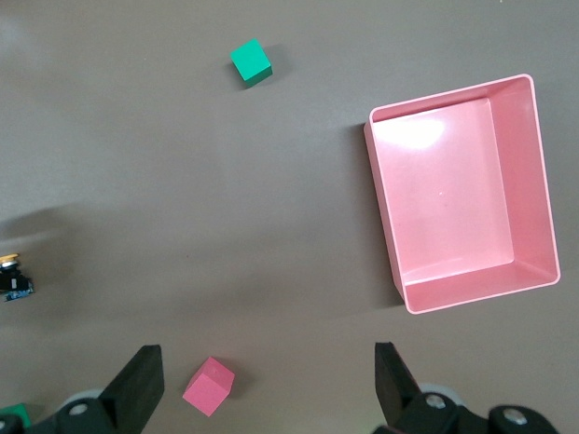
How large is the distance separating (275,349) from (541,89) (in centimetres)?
65.5

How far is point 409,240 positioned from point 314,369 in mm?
299

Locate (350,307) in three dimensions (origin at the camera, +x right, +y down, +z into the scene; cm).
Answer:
(11.2, 16.7, 66.2)

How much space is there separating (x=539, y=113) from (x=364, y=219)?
0.35m

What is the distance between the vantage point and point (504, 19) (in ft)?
1.94

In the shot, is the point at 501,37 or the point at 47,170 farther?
the point at 47,170

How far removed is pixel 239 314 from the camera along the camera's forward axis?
66.7 centimetres

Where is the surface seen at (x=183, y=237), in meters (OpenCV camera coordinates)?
(-0.191, 0.038, 0.650)

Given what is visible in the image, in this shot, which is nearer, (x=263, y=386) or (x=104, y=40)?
(x=104, y=40)

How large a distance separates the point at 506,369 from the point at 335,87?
61.2cm

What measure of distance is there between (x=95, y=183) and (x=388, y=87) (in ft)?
1.76

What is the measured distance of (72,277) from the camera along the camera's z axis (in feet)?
2.17

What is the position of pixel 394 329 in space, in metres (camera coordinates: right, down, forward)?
(0.196, 0.209, 0.665)

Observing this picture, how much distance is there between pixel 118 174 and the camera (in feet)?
2.09

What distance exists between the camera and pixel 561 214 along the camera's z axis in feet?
2.07

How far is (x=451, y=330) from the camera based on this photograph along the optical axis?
66.3 centimetres

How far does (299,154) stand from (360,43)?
0.21 metres

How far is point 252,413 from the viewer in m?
0.69

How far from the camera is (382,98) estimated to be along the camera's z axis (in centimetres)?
61.2

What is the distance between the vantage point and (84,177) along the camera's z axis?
2.094 ft
